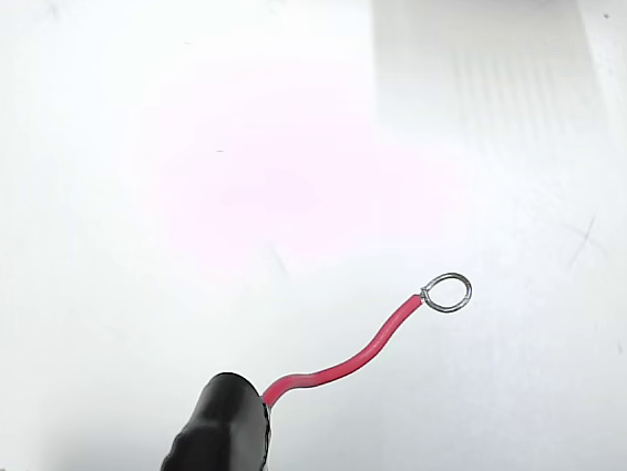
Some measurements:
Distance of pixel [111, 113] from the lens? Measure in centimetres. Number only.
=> 28.3
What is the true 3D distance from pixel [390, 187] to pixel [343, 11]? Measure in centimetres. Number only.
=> 8.4
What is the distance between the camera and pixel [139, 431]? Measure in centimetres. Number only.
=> 23.2
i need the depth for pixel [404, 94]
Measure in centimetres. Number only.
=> 28.0
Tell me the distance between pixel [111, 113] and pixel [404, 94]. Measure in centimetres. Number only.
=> 11.2
